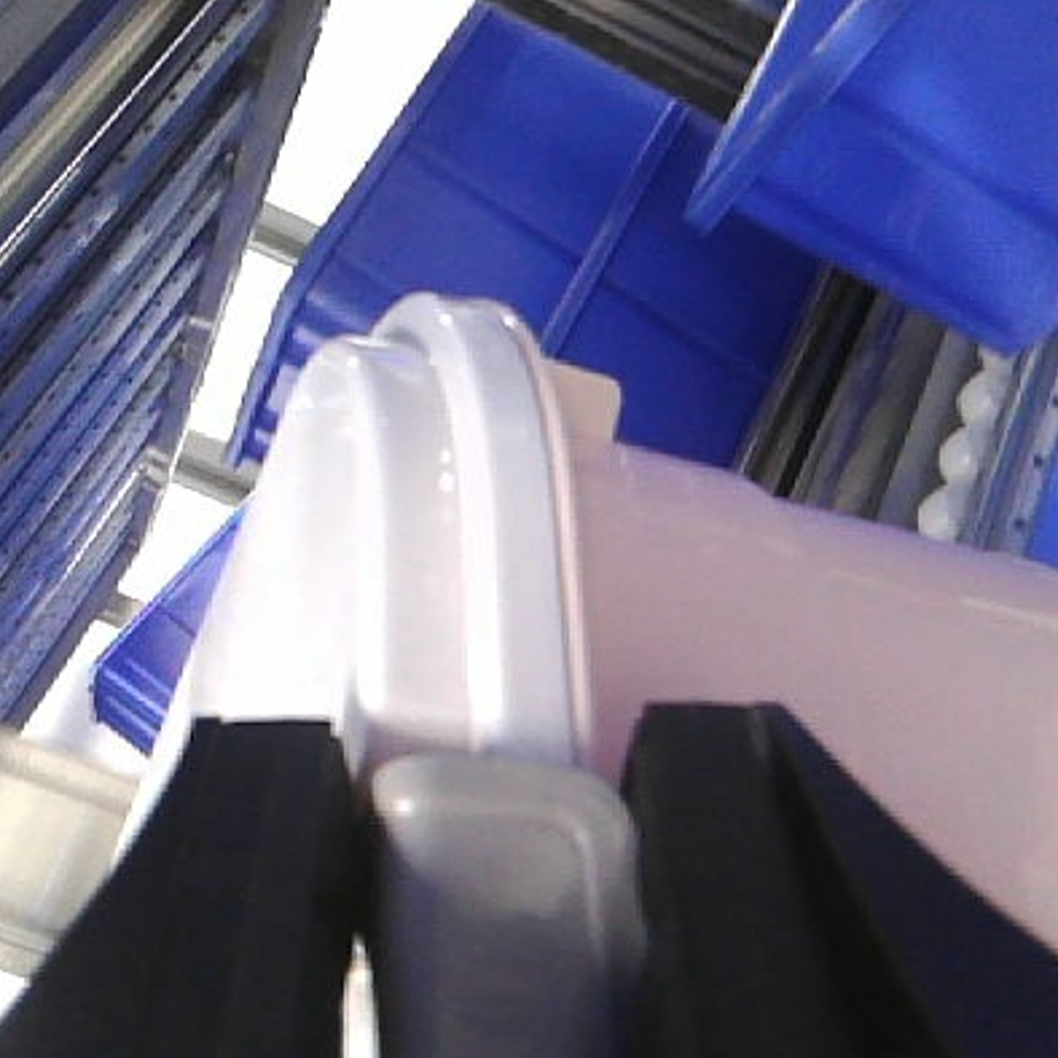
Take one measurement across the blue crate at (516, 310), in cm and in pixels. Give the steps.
Real size ≈ 29.5 cm
Opposite edges: (331, 217), (744, 424)
Apparent size = √((744 - 331)² + (424 - 217)²) = 462 px
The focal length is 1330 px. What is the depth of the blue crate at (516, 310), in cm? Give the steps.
Depth = focal length · real size / apparent size = 1330 · 29.5 / 462 = 84.9 cm
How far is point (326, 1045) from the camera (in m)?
0.078
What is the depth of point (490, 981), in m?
0.090
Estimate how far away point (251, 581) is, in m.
0.179
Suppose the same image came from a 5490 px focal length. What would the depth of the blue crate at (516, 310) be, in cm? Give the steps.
Depth = focal length · real size / apparent size = 5490 · 29.5 / 462 = 350.6 cm
